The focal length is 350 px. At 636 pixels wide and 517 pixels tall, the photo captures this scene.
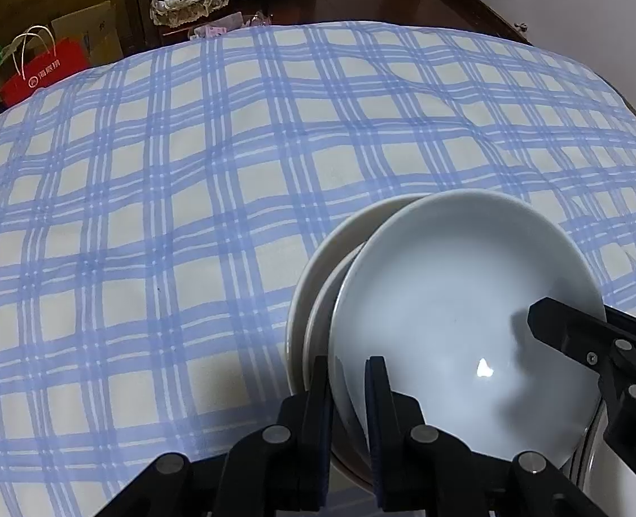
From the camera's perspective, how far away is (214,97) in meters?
0.25

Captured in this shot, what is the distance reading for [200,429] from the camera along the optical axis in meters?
0.15

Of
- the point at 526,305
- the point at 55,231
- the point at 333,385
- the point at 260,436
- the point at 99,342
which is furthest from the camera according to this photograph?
the point at 55,231

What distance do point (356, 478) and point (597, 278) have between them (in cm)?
22.3

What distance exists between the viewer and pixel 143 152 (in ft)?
0.76

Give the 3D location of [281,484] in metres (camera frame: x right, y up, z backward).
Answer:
(-0.009, -0.049, -0.065)

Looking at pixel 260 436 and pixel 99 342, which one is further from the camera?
pixel 99 342

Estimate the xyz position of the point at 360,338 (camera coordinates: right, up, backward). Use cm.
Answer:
(1.5, -2.9, -12.3)

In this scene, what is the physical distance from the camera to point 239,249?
0.20 meters

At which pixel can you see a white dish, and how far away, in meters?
(321, 272), 0.151 meters

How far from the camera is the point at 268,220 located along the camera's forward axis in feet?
0.68

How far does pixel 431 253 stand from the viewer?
0.13 metres

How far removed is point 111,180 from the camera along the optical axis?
22.0 cm

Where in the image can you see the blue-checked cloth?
(158, 193)

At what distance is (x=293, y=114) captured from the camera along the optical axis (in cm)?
23.9

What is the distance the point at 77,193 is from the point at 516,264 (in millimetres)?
281

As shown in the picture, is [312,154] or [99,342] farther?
[312,154]

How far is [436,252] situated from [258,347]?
10.2 cm
